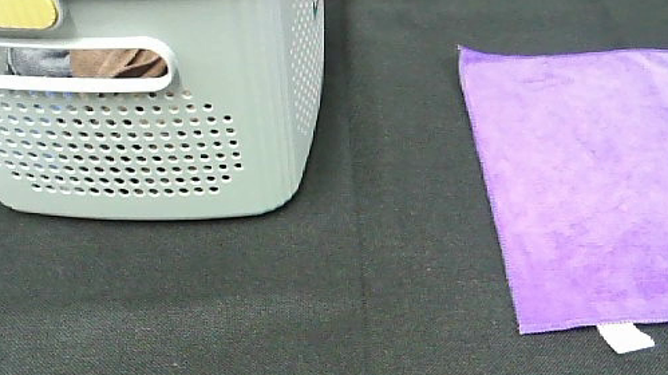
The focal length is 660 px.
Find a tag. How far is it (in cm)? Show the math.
Pixel: (625, 339)
Edges: (604, 338), (652, 338)
Size in pixels = 652 - 604 = 48 px
True size ≈ 3.1 cm
Distance from the camera = focal length · true size / size in pixels = 660 · 3.1 / 48 = 42.6 cm
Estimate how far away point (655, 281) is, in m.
0.463
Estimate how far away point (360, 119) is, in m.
0.572
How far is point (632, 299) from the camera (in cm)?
45.3
